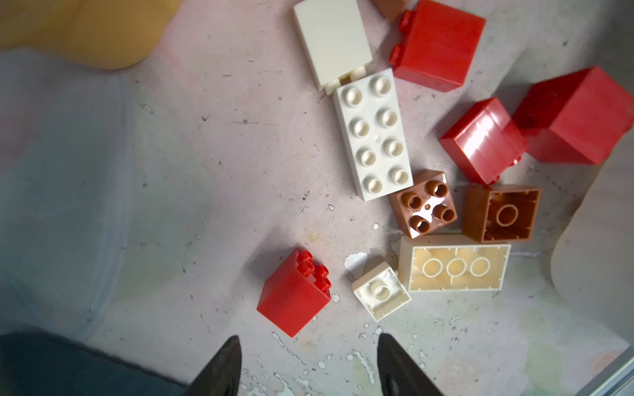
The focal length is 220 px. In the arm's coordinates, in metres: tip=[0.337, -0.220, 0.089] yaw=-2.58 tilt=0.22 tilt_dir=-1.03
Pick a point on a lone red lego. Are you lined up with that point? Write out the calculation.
Lone red lego: at (293, 298)
Spot straight below the gripper: (309, 276)
Error right in the image ≈ -0.011 m
Error up in the image ≈ -0.013 m
Image right, in the arm's axes = (cos(yaw), sin(yaw)) = (cos(-2.58), sin(-2.58)) = (-0.846, -0.533)
Image up, in the arm's axes = (-sin(yaw), cos(yaw)) = (0.533, -0.846)
Move = error right * image right + error up * image up = -0.011 * (-0.846, -0.533) + (-0.013) * (0.533, -0.846) = (0.002, 0.017) m
Target = tip + move = (0.337, -0.220) + (0.002, 0.017) = (0.339, -0.203) m
Length of the move = sqrt(0.002^2 + 0.017^2) = 0.017 m
Lined up (within 0.02 m)? 0.017 < 0.02, so yes
